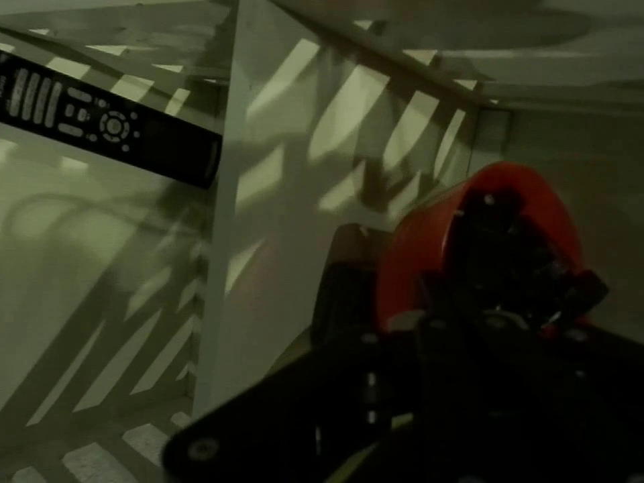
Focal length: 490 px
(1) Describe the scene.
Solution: A dim, greenish view shows pale surfaces split by a light-coloured divider, with slanted stripes of light and shadow across them. A black remote control lies at the upper left, and a red rounded object sits right of centre. Dark gripper parts fill the lower right of the view, partly covering the red object.
(2) I'd like the distance from the camera to the black remote @ (86, 120). I need it in centimetres.
Solution: 42.5
(3) How far is pixel (292, 239) from where the picture was taken? I need it in centimetres.
Solution: 23.0
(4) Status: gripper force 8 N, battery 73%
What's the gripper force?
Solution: 8 N
(5) Note to self: check how much farther pixel (84, 176) is from the camera than pixel (259, 388). I need it in centimetres.
Solution: 36.0
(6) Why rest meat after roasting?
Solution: Resting lets the juices settle back through the meat, so less is lost when you carve it.
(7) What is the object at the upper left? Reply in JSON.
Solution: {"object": "remote control"}
(8) Give the depth of pixel (147, 217) relative to the camera. I need it in centimetres.
Solution: 52.2
